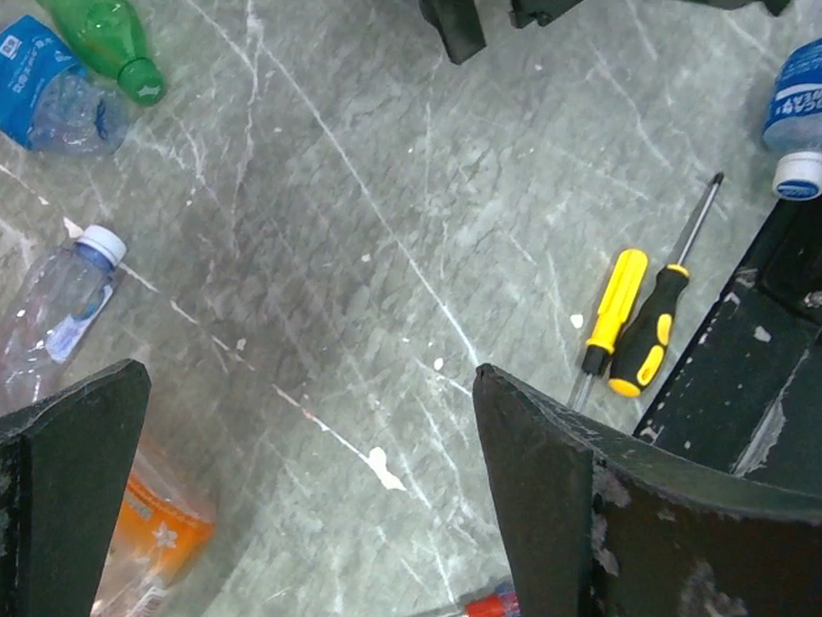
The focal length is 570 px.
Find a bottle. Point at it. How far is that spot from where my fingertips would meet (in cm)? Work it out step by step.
Where the fingertips would meet: at (308, 373), depth ≈ 14.9 cm
Bottle: at (65, 290), depth ≈ 37.9 cm
Ahead = object depth - fingertip depth = 37.9 - 14.9 = 23.0 cm
Right of the fingertips ≈ -17.3 cm
Down from the fingertips ≈ -2.8 cm
Distance = √(ahead² + right² + down²) = √(23.0² + (-17.3)² + (-2.8)²) = 28.9 cm
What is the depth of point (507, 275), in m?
0.419
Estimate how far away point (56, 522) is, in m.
0.101
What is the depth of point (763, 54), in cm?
46.6
